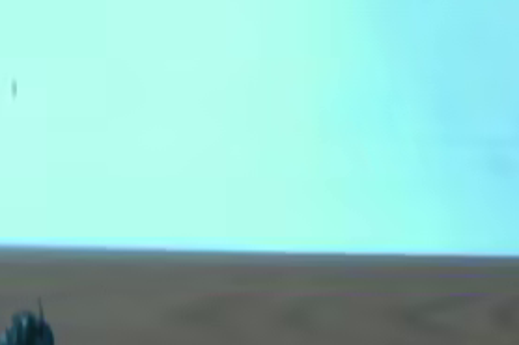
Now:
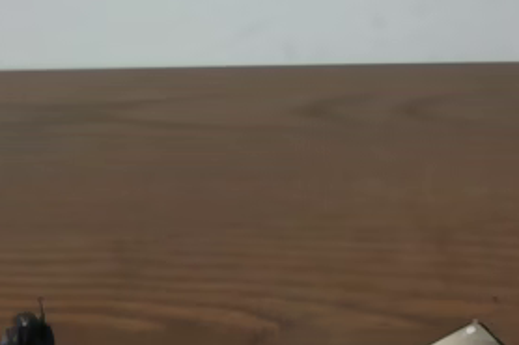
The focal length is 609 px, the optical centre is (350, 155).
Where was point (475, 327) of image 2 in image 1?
out of view
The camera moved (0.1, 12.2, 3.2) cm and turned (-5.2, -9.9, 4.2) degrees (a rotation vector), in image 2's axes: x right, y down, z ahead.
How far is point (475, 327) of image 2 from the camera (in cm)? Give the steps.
Match in image 1: out of view, so can't triangulate
Depth by eye ≈ 30.5 cm
